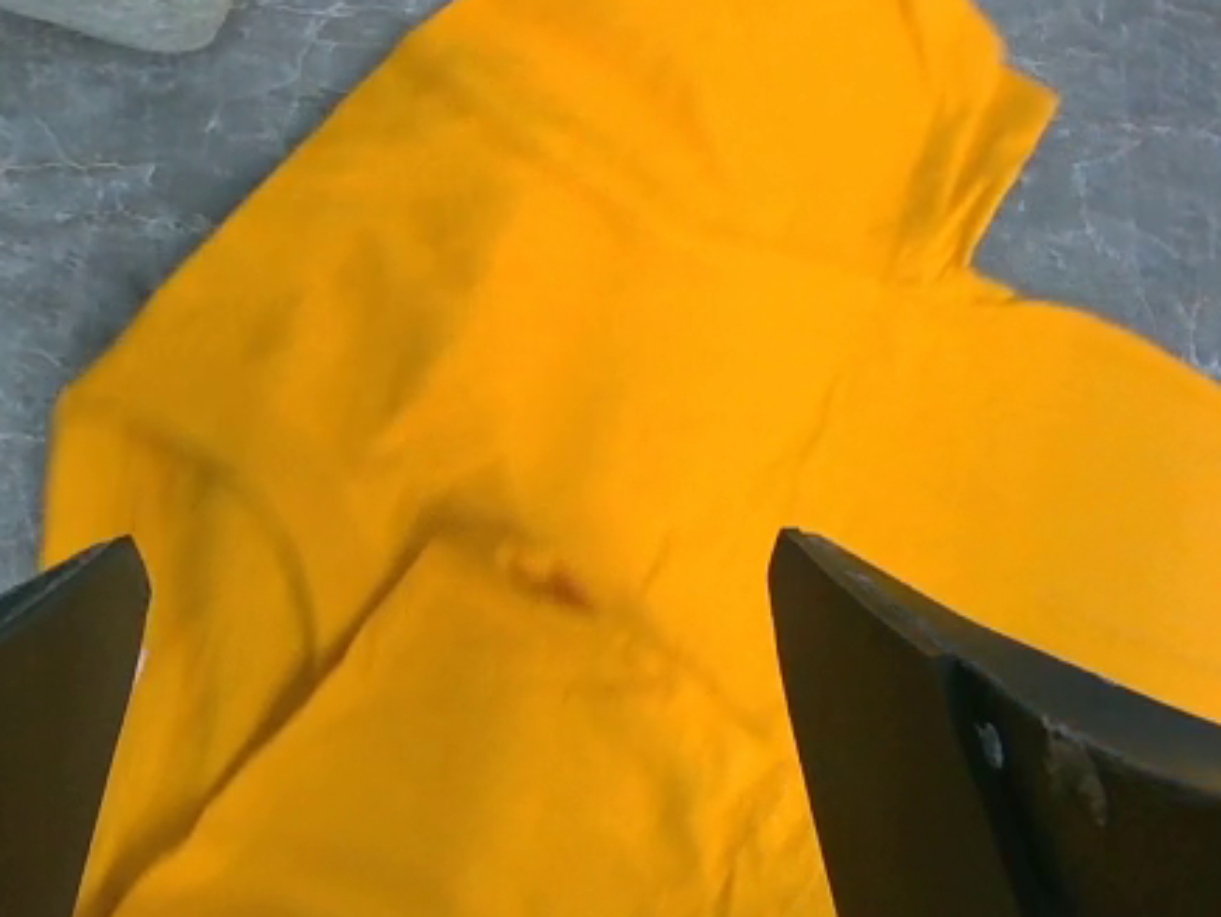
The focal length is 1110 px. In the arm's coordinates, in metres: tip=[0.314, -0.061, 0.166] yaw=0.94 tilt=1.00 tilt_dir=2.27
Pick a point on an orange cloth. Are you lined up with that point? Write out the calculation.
Orange cloth: pixel (609, 296)
Going straight down, the gripper lands at: (266, 542)
Offset right in the image ≈ 0.100 m
Offset up in the image ≈ 0.070 m
Image right, in the arm's axes = (cos(yaw), sin(yaw)) = (cos(0.94), sin(0.94)) = (0.590, 0.808)
Image up, in the arm's axes = (-sin(yaw), cos(yaw)) = (-0.808, 0.590)
Move = offset right × image right + offset up × image up = 0.100 × (0.590, 0.808) + 0.070 × (-0.808, 0.590) = (0.002, 0.122) m
Target = tip + move = (0.314, -0.061) + (0.002, 0.122) = (0.316, 0.061) m
Distance to move = √(0.002² + 0.122²) = 0.122 m
Lined up (within 0.02 m)? 0.122 ≥ 0.02, so no
